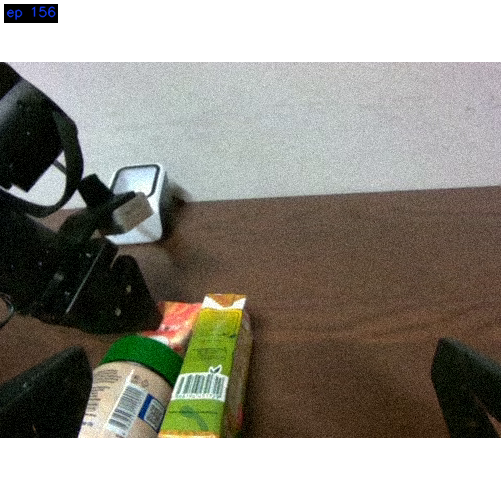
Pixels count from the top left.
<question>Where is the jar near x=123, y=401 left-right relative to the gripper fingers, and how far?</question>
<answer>Left by 8.1 cm.</answer>
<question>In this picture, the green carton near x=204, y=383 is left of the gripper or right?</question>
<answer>Left.</answer>
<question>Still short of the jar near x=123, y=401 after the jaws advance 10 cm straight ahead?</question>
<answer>No.</answer>
